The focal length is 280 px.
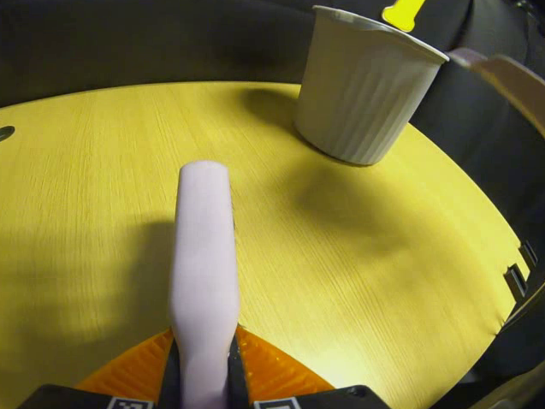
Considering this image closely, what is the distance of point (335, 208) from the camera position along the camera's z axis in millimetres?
312

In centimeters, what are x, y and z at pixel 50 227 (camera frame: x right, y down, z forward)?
(-19.6, 2.3, 18.4)

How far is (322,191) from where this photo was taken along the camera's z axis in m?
0.33

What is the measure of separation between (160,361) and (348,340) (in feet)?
0.56

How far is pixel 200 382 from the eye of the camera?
0.08 meters

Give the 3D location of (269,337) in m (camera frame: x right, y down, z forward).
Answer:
(0.003, 0.115, 0.188)

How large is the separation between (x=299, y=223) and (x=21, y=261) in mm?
270

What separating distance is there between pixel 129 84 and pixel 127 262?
0.38m

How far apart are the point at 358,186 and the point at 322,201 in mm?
75

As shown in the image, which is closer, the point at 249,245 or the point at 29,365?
the point at 29,365

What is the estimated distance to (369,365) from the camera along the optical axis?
18.9 cm

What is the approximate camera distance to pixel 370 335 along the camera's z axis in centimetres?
21.0

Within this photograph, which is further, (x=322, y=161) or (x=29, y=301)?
(x=322, y=161)

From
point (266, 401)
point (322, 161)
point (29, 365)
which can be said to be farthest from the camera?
point (322, 161)

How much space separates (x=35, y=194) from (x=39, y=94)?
0.27 m

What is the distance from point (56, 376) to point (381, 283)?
0.30 metres

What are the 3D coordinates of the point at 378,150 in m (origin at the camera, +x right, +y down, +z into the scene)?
(0.164, -0.091, 0.386)

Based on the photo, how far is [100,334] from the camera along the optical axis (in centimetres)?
14.8

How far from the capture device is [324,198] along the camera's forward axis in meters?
0.32

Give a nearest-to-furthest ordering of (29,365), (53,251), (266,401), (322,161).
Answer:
(266,401), (29,365), (53,251), (322,161)

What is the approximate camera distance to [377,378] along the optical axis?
0.18 meters

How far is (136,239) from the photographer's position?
210 millimetres

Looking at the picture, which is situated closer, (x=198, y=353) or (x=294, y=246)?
(x=198, y=353)
